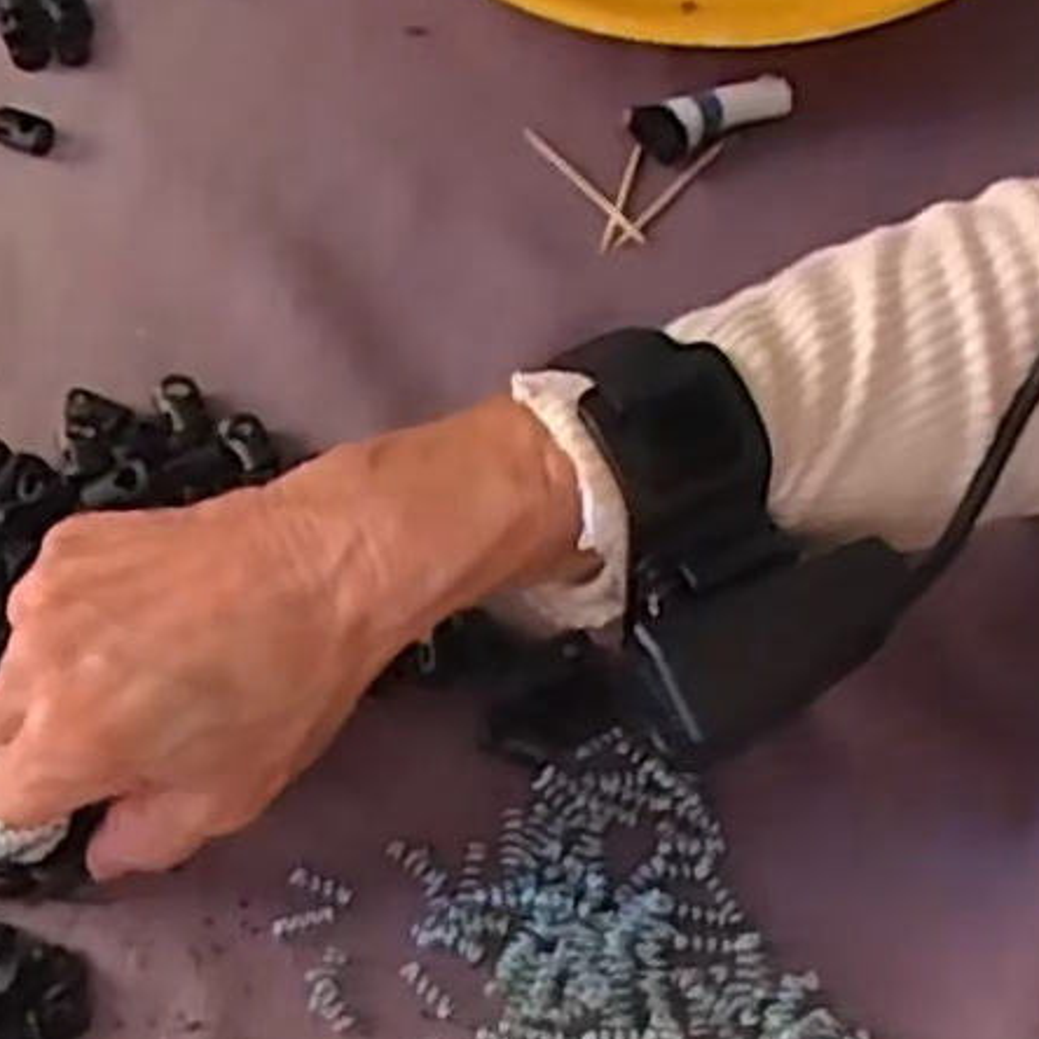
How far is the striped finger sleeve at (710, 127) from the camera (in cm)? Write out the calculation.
Opposite edges: (632, 143), (795, 99)
Actual span ≈ 5.5 cm
Span in pixels = √((795 − 632)² + (143 − 99)²) = 169 px
Focal length ≈ 1430 px
Depth = focal length × actual span ÷ span in pixels = 1430 × 5.5 ÷ 169 = 46.5 cm
